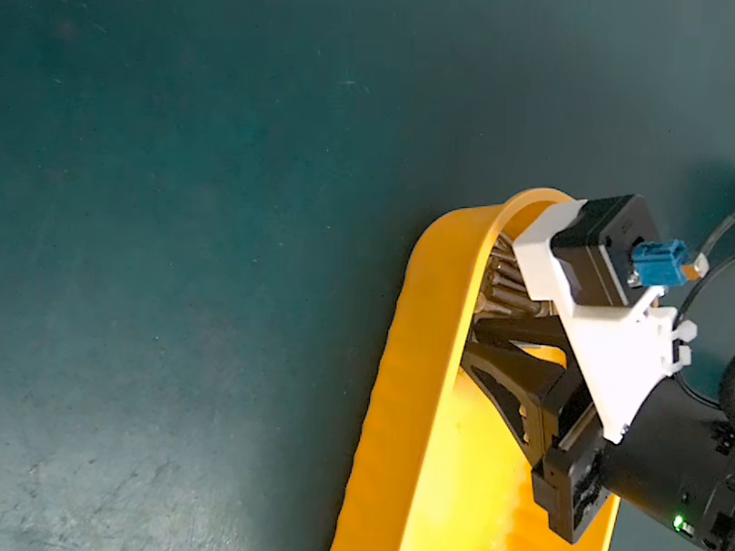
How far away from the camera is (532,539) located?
364mm

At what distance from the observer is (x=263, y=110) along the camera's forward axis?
0.266 m

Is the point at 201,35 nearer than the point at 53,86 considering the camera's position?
No

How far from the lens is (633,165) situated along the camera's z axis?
0.422 metres

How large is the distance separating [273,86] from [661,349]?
193 millimetres

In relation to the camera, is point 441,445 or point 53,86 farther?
point 441,445

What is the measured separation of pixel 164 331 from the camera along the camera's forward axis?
24.9cm

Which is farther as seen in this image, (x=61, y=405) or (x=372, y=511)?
(x=372, y=511)

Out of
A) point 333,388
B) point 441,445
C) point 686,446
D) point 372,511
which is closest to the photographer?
point 686,446

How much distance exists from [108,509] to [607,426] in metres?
0.205

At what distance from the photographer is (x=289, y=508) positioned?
0.938 feet

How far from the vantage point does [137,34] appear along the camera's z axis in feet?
0.773

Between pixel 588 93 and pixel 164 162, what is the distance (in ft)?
0.886

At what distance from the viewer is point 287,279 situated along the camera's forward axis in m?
0.277

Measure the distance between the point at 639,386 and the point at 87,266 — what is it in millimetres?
220

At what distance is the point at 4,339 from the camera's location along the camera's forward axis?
0.715ft

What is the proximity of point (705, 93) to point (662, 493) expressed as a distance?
0.348 m

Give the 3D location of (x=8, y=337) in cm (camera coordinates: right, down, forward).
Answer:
(-12.3, 2.1, 21.8)

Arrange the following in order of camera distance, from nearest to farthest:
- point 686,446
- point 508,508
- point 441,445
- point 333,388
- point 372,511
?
point 686,446, point 372,511, point 333,388, point 441,445, point 508,508

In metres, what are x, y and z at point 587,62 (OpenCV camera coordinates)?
(0.140, -0.126, 0.384)

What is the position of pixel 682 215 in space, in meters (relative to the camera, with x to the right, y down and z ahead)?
(0.248, -0.043, 0.466)

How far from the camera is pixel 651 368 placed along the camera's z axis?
0.243 m

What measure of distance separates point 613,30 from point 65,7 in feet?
1.062
